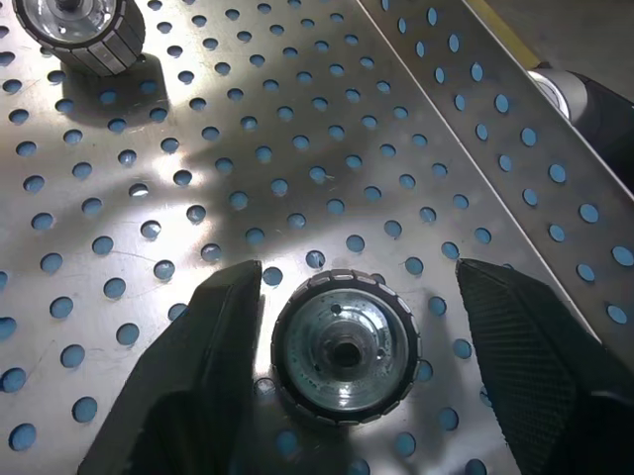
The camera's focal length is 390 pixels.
Give me the range from the camera to the metal roller located at 341,346. In cm, please. Tell me briefly. -> Close to 9.3 centimetres.
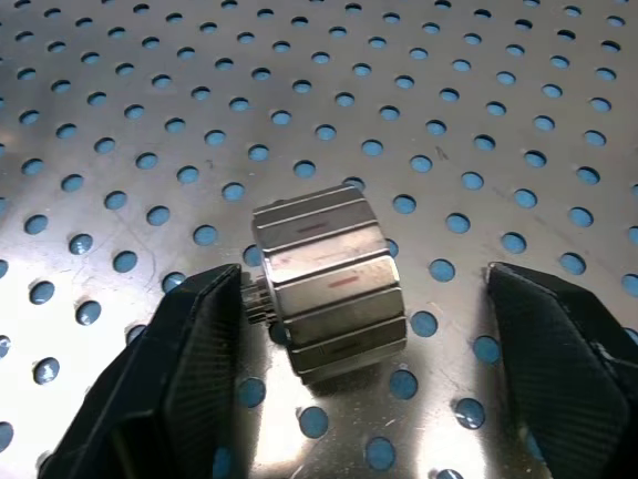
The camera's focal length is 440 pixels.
Give me the range from the camera to the surface at 393,220. In cm, please. Tell me briefly. -> Close to 12.0 centimetres.
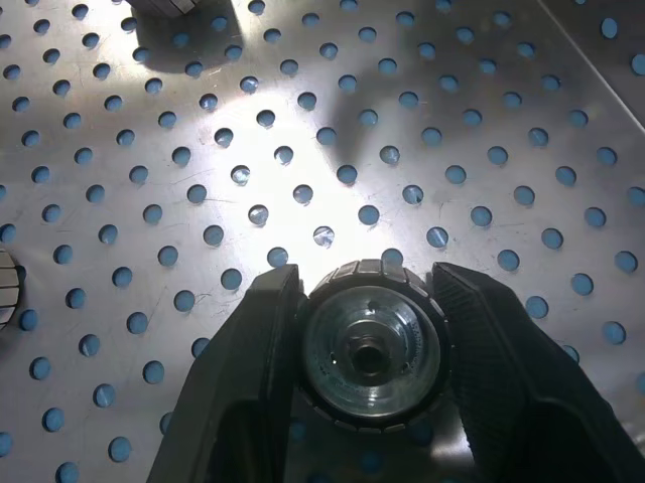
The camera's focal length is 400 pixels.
Give me the range from the camera to the metal roller located at 375,347. In cm, please. Tell me briefly. -> Close to 9.2 centimetres.
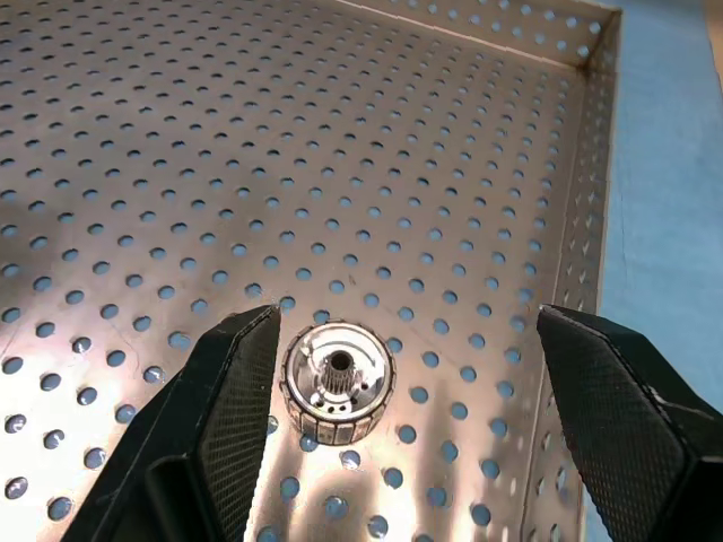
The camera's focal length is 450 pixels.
Give me the range from the camera to the roller located at 339,381. In cm, please. Tell me briefly. -> Close to 14.2 centimetres.
